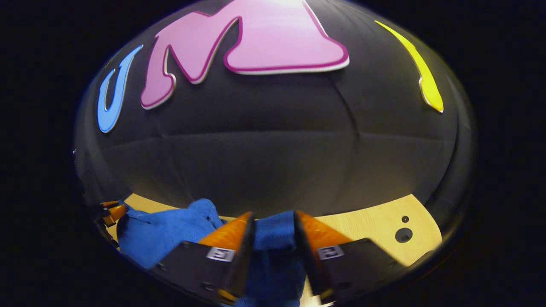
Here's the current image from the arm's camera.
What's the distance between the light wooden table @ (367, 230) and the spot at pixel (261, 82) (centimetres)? Around 36.7 centimetres.
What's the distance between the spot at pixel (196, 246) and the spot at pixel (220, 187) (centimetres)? Around 18.8 centimetres.
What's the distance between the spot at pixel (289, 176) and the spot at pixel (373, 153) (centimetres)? Around 14.9 centimetres.
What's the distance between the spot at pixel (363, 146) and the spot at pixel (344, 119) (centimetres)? Around 6.1 centimetres.
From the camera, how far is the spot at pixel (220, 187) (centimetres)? Around 24.2 centimetres.
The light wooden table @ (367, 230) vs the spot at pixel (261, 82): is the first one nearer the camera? No.
